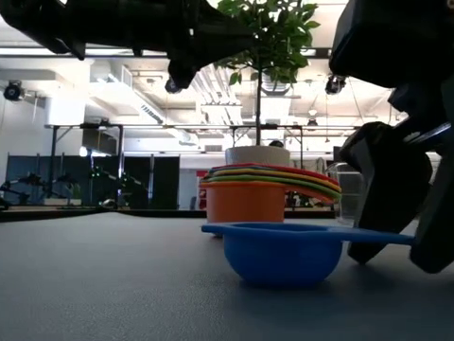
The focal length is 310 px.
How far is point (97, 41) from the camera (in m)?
0.37
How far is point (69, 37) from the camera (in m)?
0.34
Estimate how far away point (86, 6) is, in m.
0.34
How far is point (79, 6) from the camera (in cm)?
33.9
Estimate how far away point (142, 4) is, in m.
0.35
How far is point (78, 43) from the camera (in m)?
0.36
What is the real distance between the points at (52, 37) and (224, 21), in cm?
20.6
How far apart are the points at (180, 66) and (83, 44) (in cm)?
11.6
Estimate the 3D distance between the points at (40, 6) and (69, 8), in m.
0.04
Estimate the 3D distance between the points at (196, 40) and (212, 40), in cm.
2.0
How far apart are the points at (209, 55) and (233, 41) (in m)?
0.04
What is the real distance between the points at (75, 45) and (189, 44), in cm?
13.0
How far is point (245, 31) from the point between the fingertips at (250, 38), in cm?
1.8
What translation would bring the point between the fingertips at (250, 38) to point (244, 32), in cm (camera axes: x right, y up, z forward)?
-0.6, -0.1, -1.9
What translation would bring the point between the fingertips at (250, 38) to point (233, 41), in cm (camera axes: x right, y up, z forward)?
-2.3, -0.1, 0.7
